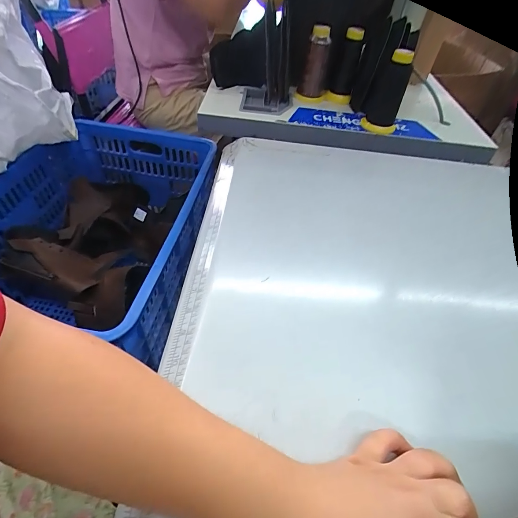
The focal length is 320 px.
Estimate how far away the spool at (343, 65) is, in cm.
63.0
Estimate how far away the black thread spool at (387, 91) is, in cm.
56.4
